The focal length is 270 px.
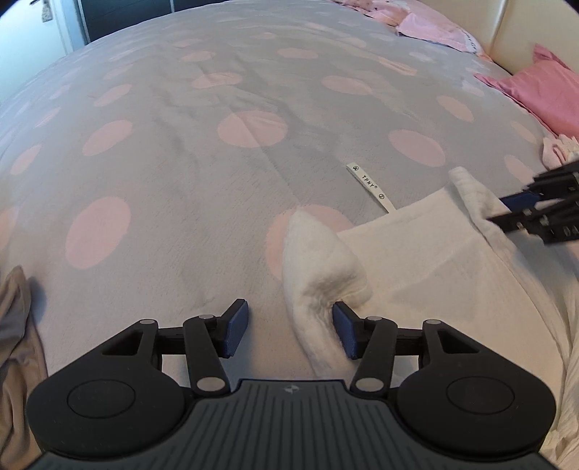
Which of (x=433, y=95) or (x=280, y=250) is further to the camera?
(x=433, y=95)

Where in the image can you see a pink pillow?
(543, 90)

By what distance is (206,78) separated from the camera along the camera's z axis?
34.0 centimetres

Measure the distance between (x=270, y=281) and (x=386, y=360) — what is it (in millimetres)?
114

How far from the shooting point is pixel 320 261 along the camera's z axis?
155 millimetres

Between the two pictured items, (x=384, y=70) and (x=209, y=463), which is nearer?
(x=209, y=463)

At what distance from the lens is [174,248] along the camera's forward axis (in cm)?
18.5

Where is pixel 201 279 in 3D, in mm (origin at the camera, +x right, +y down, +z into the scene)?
(-60, 25, 174)

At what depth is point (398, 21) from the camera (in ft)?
2.083

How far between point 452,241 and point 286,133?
0.190 m

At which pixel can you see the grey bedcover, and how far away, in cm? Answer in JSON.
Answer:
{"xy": [181, 163], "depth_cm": 23.3}

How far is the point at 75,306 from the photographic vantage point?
15.2 centimetres

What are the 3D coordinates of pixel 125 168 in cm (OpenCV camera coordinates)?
(-16.8, -7.4, 22.9)

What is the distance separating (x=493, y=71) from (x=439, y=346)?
98.0 centimetres

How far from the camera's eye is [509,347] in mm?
152

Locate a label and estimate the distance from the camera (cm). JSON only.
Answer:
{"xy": [369, 184], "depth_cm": 22.9}

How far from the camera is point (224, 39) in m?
0.465

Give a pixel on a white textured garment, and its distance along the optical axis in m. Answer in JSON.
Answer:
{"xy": [427, 253], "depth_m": 0.193}

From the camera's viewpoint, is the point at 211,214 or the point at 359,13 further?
the point at 359,13

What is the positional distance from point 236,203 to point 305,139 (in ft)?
0.343

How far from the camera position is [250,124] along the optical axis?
0.270m
